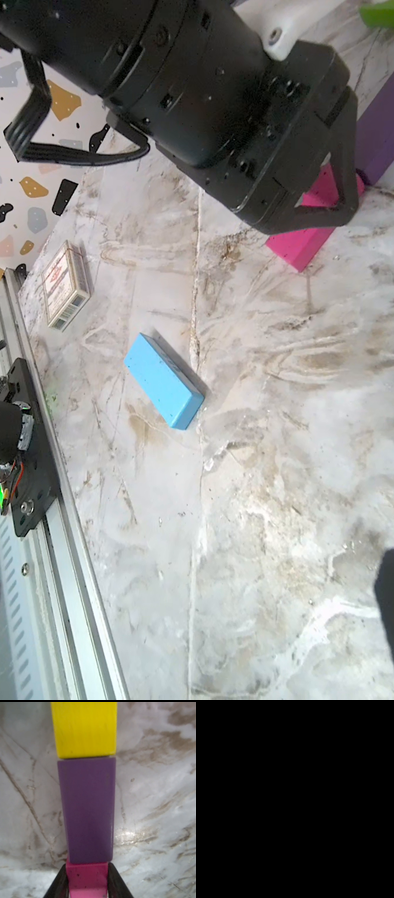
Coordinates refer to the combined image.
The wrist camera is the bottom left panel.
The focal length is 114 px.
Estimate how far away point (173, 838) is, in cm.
8.9
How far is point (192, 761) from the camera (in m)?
0.070
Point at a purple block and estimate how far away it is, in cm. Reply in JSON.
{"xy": [87, 811], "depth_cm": 6.3}
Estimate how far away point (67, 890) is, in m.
0.084
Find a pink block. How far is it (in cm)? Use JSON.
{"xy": [86, 876], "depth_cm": 7.9}
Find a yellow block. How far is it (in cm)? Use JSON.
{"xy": [83, 726], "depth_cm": 5.1}
